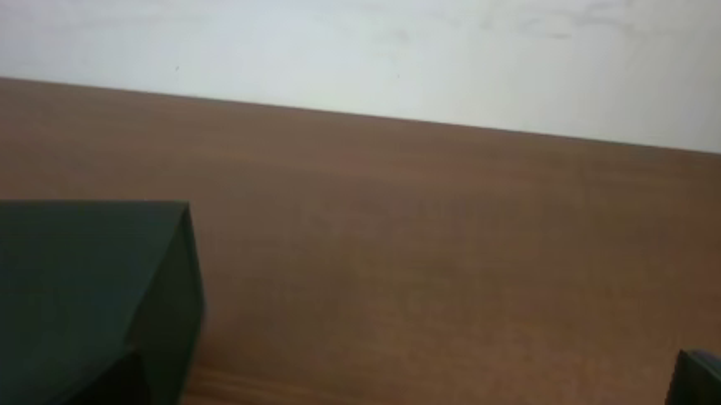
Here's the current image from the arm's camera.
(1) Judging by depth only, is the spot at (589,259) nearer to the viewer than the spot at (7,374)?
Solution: no
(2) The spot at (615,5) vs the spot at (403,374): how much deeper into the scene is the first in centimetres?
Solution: 21.0 centimeters
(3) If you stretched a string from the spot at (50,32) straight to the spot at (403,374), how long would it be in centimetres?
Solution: 60.8 centimeters
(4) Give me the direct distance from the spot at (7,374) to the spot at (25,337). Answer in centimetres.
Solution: 1.8 centimeters
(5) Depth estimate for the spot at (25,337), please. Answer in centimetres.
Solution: 22.0 centimeters
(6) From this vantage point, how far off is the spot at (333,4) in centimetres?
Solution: 58.0 centimeters
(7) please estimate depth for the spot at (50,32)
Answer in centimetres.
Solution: 66.3 centimeters
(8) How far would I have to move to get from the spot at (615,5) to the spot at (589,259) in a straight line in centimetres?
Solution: 28.5 centimeters
